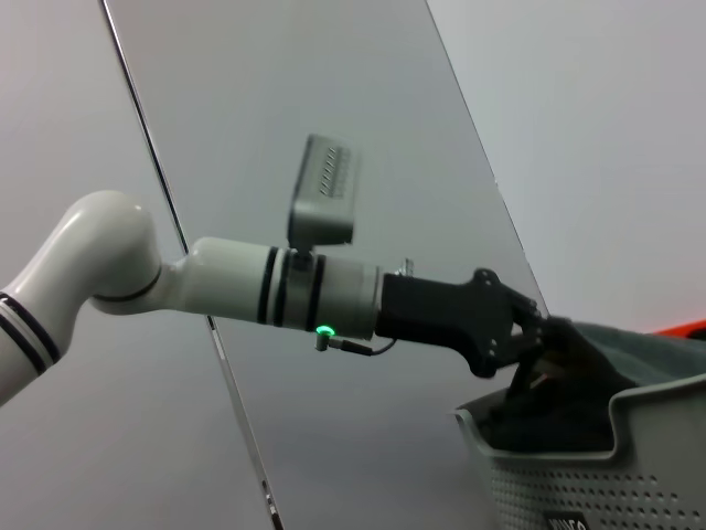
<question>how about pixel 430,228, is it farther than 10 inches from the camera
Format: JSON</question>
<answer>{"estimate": true}</answer>
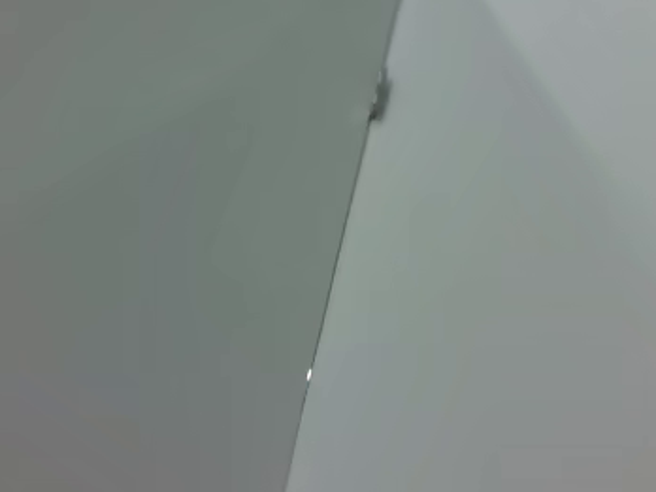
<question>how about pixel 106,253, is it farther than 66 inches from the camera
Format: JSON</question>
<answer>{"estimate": false}</answer>
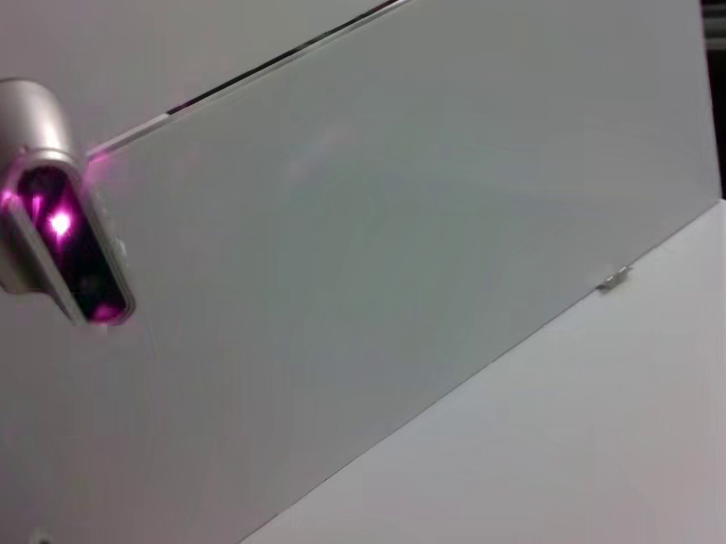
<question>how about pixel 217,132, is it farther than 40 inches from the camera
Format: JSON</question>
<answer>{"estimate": false}</answer>
